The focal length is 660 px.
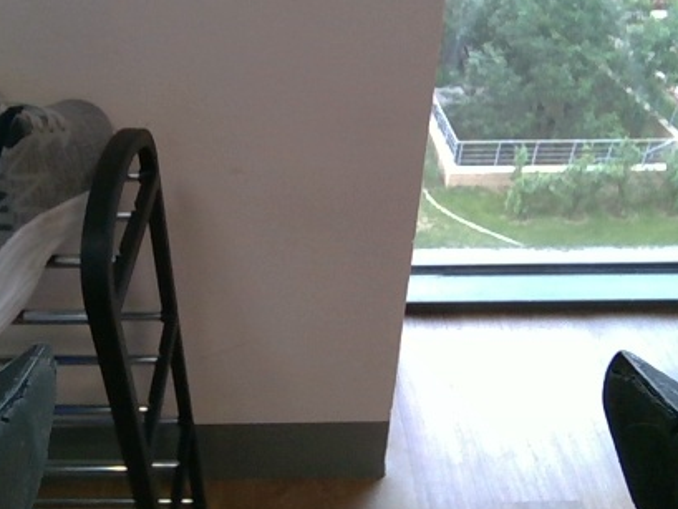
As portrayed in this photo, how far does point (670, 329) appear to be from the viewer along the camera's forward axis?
1.223 m

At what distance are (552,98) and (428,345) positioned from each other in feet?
1.482

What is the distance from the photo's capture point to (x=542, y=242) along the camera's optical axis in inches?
47.45

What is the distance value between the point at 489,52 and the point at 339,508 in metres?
0.671

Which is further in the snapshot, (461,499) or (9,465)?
(461,499)

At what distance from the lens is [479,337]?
46.68 inches

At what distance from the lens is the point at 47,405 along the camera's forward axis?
94 millimetres

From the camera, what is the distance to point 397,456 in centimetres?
97.5

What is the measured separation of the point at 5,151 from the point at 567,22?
0.829m

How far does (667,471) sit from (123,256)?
353 mm

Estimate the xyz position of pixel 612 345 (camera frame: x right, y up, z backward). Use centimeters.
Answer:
(46.6, -15.5, -118.6)

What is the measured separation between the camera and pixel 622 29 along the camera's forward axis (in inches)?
38.22

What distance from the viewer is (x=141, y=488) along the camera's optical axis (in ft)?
1.532

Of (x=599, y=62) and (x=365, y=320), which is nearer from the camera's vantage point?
(x=365, y=320)

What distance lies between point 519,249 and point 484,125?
0.873 feet

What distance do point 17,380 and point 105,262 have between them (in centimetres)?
28.1

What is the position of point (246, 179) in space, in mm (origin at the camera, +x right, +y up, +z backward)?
(-87, 70, -610)

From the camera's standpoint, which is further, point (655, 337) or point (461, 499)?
point (655, 337)

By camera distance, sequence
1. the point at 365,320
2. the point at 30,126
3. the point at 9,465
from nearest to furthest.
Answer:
1. the point at 9,465
2. the point at 30,126
3. the point at 365,320

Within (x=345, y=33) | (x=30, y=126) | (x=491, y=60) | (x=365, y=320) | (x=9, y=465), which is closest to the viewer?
(x=9, y=465)

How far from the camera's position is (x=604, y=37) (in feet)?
3.193

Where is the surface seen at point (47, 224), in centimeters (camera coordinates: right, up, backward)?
(-18.4, 1.9, -40.1)

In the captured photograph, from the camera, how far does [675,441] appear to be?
0.290 ft
